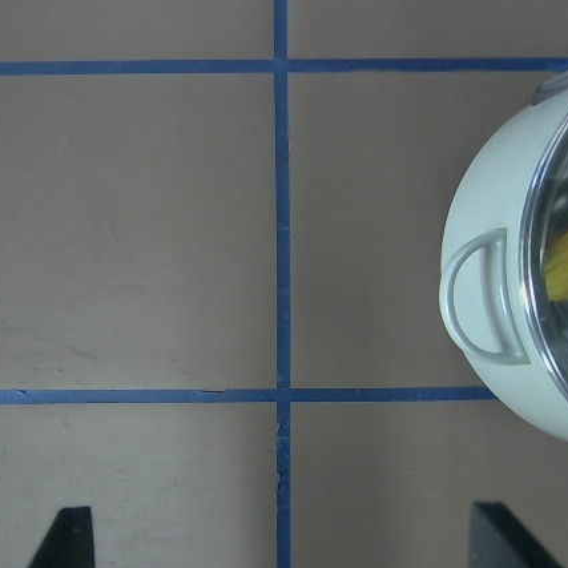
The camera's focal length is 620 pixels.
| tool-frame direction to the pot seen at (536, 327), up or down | Up |
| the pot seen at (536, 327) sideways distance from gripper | Right: 14.2 centimeters |
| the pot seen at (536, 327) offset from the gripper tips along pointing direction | 15.0 centimeters |
